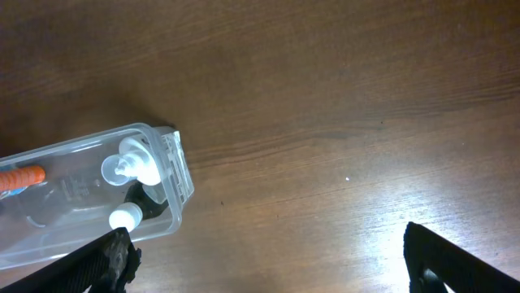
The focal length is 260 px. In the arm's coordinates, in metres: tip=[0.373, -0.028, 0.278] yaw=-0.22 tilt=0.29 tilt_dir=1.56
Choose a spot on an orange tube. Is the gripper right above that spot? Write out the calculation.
Orange tube: at (17, 178)
Spot straight below the gripper: (271, 141)
Error right in the picture ≈ -0.355 m
Error up in the picture ≈ -0.051 m
Picture right, in the arm's axes = (cos(yaw), sin(yaw)) = (cos(-0.22), sin(-0.22)) = (0.976, -0.218)
Picture up, in the arm's axes = (-sin(yaw), cos(yaw)) = (0.218, 0.976)
Move = error right × picture right + error up × picture up = -0.355 × (0.976, -0.218) + (-0.051) × (0.218, 0.976) = (-0.358, 0.028) m
Goal = tip + move = (0.373, -0.028) + (-0.358, 0.028) = (0.015, 0.000) m
Distance to move = √((-0.358)² + 0.028²) = 0.359 m
Lined up (within 0.02 m)? 0.359 ≥ 0.02, so no
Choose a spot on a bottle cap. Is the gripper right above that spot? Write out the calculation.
Bottle cap: at (125, 218)
Spot straight below the gripper: (271, 141)
Error right in the picture ≈ -0.157 m
Error up in the picture ≈ -0.072 m
Picture right, in the arm's axes = (cos(yaw), sin(yaw)) = (cos(-0.22), sin(-0.22)) = (0.976, -0.218)
Picture up, in the arm's axes = (-sin(yaw), cos(yaw)) = (0.218, 0.976)
Move = error right × picture right + error up × picture up = -0.157 × (0.976, -0.218) + (-0.072) × (0.218, 0.976) = (-0.169, -0.036) m
Goal = tip + move = (0.373, -0.028) + (-0.169, -0.036) = (0.204, -0.064) m
Distance to move = √((-0.169)² + (-0.036)²) = 0.173 m
Lined up (within 0.02 m)? 0.173 ≥ 0.02, so no
